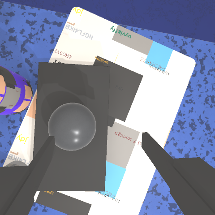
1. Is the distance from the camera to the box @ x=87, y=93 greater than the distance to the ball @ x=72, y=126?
Yes
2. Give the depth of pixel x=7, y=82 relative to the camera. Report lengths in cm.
Approx. 16 cm
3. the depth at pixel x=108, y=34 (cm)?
Approx. 26 cm
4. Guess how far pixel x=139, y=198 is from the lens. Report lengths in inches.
Approx. 10 in
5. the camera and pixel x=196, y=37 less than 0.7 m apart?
No
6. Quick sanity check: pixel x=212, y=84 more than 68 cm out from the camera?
No
